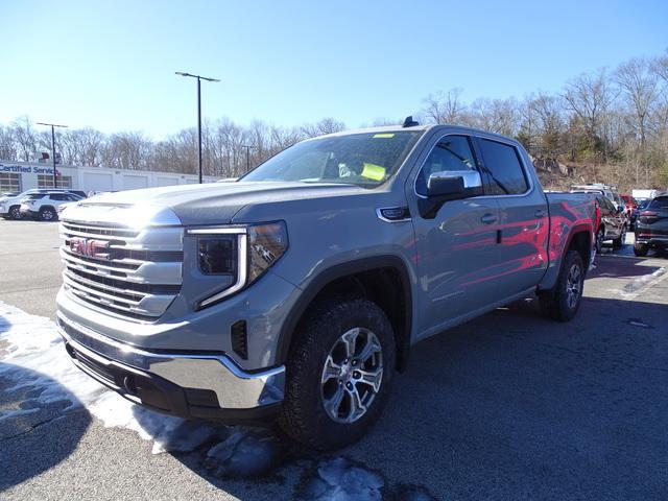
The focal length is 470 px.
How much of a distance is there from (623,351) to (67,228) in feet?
16.3

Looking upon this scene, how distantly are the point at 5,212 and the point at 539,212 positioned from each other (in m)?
31.6

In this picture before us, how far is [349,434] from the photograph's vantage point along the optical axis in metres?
2.69

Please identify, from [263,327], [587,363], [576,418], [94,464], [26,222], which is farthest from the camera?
[26,222]

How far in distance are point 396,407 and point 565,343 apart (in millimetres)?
2477

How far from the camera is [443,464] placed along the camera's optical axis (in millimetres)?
2627

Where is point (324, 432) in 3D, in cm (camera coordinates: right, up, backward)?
(-5, -98, -254)

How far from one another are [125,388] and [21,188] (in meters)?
59.9

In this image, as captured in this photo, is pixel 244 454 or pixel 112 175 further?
pixel 112 175

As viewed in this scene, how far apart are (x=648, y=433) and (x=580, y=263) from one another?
3163mm

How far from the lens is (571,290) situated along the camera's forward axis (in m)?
5.63

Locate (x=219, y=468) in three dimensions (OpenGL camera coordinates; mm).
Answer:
(-619, -1179, -2547)

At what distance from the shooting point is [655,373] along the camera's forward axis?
4.10 meters

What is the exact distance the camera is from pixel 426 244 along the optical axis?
121 inches

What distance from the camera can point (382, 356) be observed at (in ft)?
9.42

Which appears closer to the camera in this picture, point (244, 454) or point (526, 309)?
point (244, 454)

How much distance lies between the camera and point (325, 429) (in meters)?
2.54

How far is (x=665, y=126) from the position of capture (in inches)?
2063

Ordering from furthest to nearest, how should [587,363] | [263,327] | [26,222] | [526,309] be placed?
[26,222]
[526,309]
[587,363]
[263,327]

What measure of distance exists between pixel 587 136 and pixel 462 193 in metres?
68.6

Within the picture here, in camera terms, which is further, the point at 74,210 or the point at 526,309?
the point at 526,309

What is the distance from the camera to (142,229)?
7.23 ft

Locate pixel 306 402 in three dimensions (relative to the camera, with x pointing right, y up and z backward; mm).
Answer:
(-142, -779, -2410)
